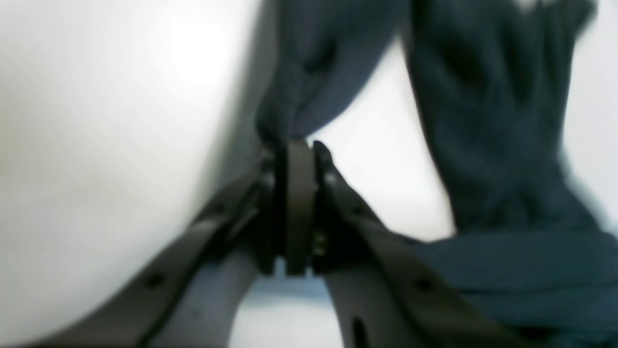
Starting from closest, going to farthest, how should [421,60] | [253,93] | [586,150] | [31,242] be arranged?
[31,242], [253,93], [421,60], [586,150]

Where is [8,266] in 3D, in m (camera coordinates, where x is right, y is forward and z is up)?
(-0.112, 0.111, -0.034)

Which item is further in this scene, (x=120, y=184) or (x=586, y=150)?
(x=586, y=150)

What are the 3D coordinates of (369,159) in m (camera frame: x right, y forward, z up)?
(0.037, 0.205, 0.009)

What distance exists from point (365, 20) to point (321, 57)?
0.134ft

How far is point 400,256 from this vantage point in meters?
0.072

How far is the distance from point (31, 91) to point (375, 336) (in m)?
0.144

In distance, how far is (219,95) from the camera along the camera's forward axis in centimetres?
15.3

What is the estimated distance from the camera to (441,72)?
0.740 feet

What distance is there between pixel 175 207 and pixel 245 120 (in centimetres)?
5.4

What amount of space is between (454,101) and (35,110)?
0.236m

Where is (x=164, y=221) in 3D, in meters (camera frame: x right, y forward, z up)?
(-0.065, 0.140, -0.021)

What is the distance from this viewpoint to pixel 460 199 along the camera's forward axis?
0.234m

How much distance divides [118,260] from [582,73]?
0.469 metres

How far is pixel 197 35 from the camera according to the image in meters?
0.148

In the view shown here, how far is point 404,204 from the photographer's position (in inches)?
8.56

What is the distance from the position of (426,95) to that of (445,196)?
0.071 m

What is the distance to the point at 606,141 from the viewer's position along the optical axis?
39.8 centimetres

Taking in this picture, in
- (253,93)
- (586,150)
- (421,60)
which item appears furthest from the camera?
(586,150)

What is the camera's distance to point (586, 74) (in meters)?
0.373

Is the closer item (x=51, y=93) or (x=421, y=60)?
(x=51, y=93)

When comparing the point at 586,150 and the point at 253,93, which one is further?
the point at 586,150

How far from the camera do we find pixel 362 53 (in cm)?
18.7
